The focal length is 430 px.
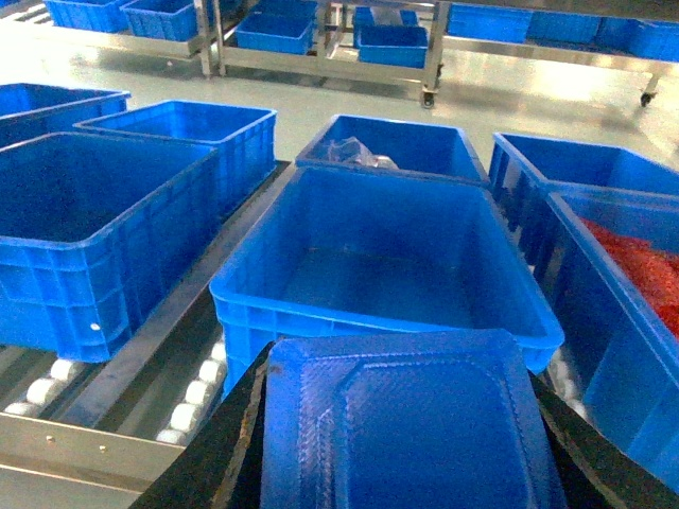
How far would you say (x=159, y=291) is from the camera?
0.60 meters

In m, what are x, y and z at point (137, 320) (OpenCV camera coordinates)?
(-0.272, 0.071, 0.549)

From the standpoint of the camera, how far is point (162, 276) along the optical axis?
604mm

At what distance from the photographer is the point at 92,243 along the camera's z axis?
1.458 feet

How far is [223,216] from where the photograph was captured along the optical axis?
0.89 metres

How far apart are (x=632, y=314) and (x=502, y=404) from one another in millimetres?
431

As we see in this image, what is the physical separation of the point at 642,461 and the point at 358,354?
1.488 ft

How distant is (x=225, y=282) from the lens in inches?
15.62

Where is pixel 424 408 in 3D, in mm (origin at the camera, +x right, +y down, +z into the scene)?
(12, 22, 66)

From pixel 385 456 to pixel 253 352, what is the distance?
14.16 inches

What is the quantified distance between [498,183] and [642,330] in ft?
2.29

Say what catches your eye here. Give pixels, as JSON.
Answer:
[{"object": "empty blue bin", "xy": [371, 317]}]

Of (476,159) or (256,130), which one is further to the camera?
(256,130)

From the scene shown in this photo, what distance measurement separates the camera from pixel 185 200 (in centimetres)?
66.2

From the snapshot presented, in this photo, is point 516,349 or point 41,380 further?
point 41,380

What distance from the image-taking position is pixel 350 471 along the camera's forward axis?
2.45 inches

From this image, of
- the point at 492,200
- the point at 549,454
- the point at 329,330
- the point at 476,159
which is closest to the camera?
the point at 549,454

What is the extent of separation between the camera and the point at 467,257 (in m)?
0.73
